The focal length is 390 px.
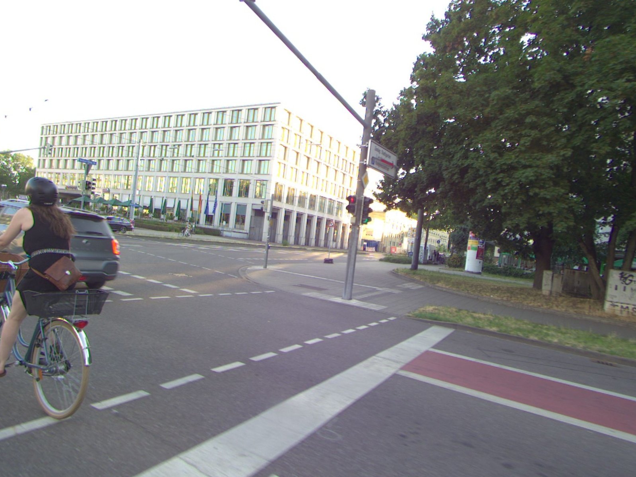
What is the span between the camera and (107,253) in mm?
7110

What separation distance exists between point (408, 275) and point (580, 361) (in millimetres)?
14723

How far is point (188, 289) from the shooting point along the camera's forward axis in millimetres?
10291

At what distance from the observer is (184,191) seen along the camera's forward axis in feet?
253

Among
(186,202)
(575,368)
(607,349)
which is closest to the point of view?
(575,368)

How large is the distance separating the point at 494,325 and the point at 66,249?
9807 mm

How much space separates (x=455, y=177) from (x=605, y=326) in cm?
657

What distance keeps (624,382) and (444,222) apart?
3988 centimetres

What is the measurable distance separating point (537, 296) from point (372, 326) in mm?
11731

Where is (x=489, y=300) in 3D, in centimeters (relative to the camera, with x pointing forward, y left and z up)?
(1534, -666, -233)

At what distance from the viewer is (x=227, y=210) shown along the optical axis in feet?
234

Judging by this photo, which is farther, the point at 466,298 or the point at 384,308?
the point at 466,298

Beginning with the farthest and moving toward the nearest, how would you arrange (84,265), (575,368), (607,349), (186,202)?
(186,202)
(607,349)
(575,368)
(84,265)

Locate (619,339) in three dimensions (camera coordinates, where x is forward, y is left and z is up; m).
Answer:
(10.33, -7.89, -2.55)

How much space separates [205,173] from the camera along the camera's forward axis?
74.3 meters

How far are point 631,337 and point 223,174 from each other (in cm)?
6779

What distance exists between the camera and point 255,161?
68.2 m

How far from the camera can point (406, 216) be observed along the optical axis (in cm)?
1669

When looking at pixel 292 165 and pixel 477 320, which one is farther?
pixel 292 165

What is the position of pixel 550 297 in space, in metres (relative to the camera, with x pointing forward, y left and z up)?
(16.79, -9.89, -2.42)

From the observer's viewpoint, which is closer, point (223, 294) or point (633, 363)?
point (633, 363)

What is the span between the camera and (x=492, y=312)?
1279 centimetres

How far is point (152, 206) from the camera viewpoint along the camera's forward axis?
3046 inches
